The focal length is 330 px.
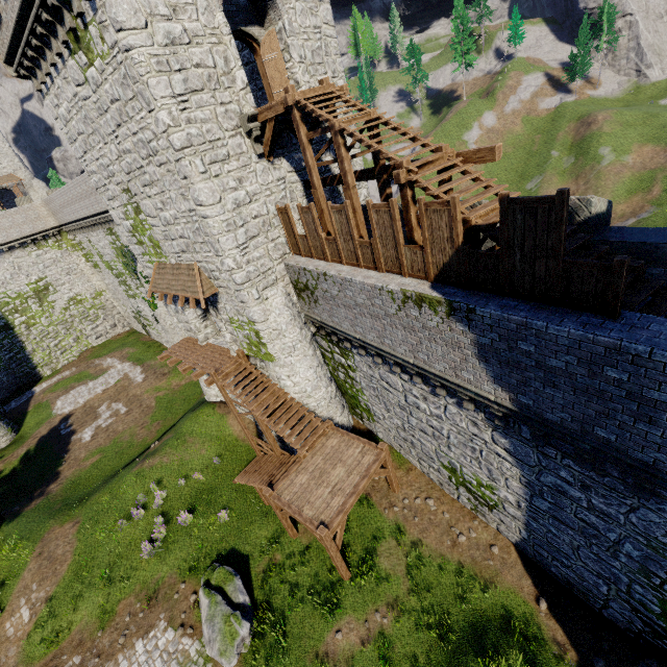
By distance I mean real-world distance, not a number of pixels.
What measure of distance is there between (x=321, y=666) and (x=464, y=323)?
12.2 m

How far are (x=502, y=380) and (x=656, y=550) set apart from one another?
489cm

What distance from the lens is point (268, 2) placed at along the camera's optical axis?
42.1 feet

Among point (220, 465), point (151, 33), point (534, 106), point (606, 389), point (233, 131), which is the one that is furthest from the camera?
point (534, 106)

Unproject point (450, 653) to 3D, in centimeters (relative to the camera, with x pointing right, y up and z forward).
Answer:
(363, -991, 1031)

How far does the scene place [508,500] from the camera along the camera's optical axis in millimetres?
10969

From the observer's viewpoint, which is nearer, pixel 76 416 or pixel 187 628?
pixel 187 628

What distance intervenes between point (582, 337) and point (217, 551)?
16.8 metres

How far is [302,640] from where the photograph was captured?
38.5ft

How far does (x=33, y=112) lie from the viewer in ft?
247

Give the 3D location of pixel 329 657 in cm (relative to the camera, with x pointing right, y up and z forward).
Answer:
(-12, -1080, 1113)

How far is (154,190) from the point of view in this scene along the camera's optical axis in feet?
44.1

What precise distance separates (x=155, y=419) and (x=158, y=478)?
7787 millimetres

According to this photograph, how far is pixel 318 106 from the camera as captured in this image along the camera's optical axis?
412 inches

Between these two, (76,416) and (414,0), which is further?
(414,0)

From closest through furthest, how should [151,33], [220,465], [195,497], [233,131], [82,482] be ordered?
[151,33], [233,131], [195,497], [220,465], [82,482]

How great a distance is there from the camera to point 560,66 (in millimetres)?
62188

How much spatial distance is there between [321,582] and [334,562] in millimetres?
1697

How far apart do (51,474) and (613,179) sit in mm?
69254

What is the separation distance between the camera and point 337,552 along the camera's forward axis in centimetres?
1179

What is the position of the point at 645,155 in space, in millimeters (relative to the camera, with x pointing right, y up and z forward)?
(42790, 24360, 45719)

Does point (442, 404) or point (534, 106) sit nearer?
point (442, 404)

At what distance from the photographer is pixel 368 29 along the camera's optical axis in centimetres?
7312
